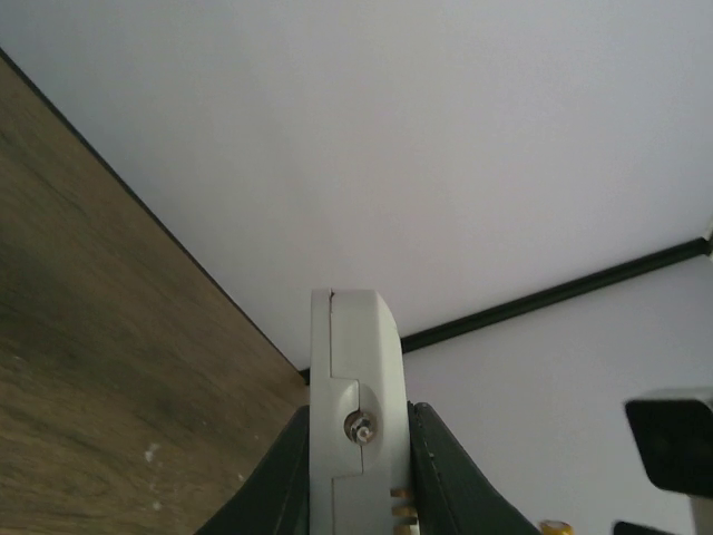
**Question:** Give the depth of the point at <233, 282> relative to the camera. Give it in millimeters.
**Answer:** Estimated at 735 mm.

**Question:** Give the depth of the point at <212, 446> relative to the camera. Give it in millimeters.
**Answer:** Estimated at 508 mm.

**Question:** Give the depth of the point at <442, 476> relative to the camera. Give it in millimeters.
**Answer:** Estimated at 66 mm.

**Question:** Give the depth of the point at <223, 147> relative to the camera. Give it in millimeters.
**Answer:** Estimated at 546 mm.

